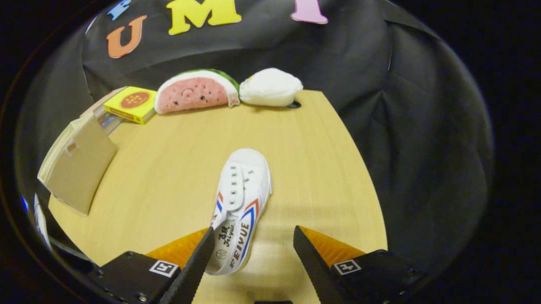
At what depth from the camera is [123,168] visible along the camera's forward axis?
27.3 cm

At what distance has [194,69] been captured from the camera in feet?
1.91

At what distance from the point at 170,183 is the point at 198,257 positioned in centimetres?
22.0

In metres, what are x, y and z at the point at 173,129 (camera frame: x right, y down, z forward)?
(-0.277, -0.080, 0.398)

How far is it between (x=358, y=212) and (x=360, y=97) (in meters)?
0.73

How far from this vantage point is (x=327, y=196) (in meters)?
0.25

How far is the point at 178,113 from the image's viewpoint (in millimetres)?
466

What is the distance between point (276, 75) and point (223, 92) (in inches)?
6.57

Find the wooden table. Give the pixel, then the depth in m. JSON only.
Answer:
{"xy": [323, 166], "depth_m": 0.305}

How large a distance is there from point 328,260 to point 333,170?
239mm

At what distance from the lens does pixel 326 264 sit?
2.88 inches

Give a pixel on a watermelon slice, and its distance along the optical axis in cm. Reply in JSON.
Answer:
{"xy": [196, 92], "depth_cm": 41.1}

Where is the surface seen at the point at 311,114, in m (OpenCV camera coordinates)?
(0.124, -0.129, 0.463)

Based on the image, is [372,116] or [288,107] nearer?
[288,107]

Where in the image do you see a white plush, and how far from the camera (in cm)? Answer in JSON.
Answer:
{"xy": [270, 87], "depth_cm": 41.2}

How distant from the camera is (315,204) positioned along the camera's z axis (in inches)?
9.27

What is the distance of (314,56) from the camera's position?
22.54 inches

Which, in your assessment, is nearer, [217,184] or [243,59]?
[217,184]

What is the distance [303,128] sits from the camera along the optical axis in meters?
0.41

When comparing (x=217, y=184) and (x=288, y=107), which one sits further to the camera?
(x=288, y=107)
